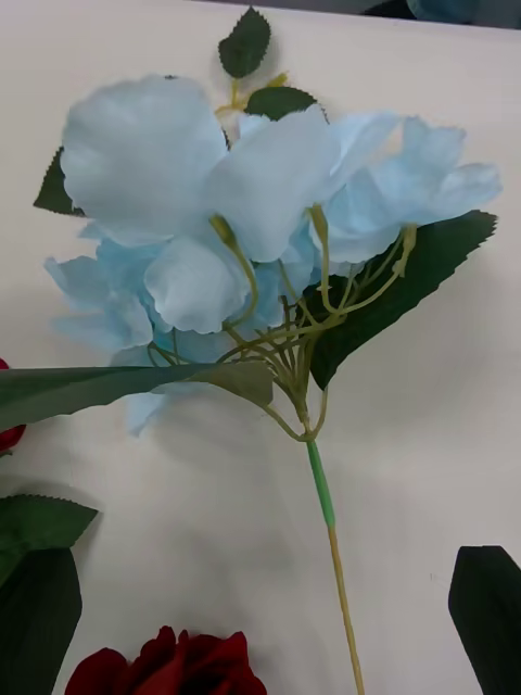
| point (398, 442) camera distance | 19.2 centimetres. |
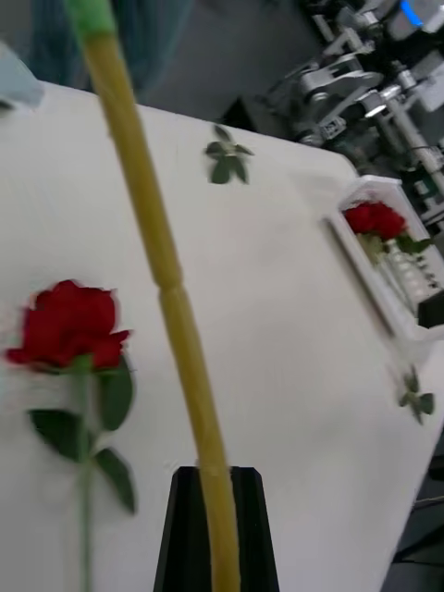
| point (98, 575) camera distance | 26.1 centimetres. |
